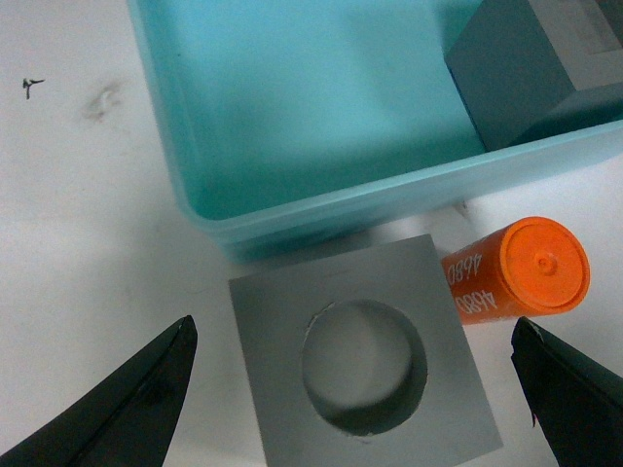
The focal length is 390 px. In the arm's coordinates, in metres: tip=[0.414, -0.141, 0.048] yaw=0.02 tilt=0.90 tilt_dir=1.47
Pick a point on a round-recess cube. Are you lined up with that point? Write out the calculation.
Round-recess cube: pixel (361, 365)
Where the gripper would land, going straight down: (313, 341)
Error right in the picture ≈ 0.020 m
Error up in the picture ≈ -0.008 m
Picture right, in the arm's axes = (cos(yaw), sin(yaw)) = (cos(0.02), sin(0.02)) = (1.000, 0.020)
Picture up, in the arm's axes = (-sin(yaw), cos(yaw)) = (-0.020, 1.000)
Move = error right * picture right + error up * picture up = 0.020 * (1.000, 0.020) + (-0.008) * (-0.020, 1.000) = (0.020, -0.008) m
New position = tip + move = (0.414, -0.141) + (0.020, -0.008) = (0.434, -0.149) m
Distance to move = sqrt(0.020^2 + (-0.008)^2) = 0.022 m
Lined up (within 0.02 m)? 0.022 >= 0.02, so no
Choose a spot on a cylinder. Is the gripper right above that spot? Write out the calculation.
Cylinder: pixel (521, 271)
Where the gripper would land, going straight down: (313, 341)
Error right in the picture ≈ 0.092 m
Error up in the picture ≈ 0.031 m
Picture right, in the arm's axes = (cos(yaw), sin(yaw)) = (cos(0.02), sin(0.02)) = (1.000, 0.020)
Picture up, in the arm's axes = (-sin(yaw), cos(yaw)) = (-0.020, 1.000)
Move = error right * picture right + error up * picture up = 0.092 * (1.000, 0.020) + 0.031 * (-0.020, 1.000) = (0.091, 0.033) m
New position = tip + move = (0.414, -0.141) + (0.091, 0.033) = (0.505, -0.108) m
Distance to move = sqrt(0.091^2 + 0.033^2) = 0.097 m
Lined up (within 0.02 m)? 0.097 >= 0.02, so no
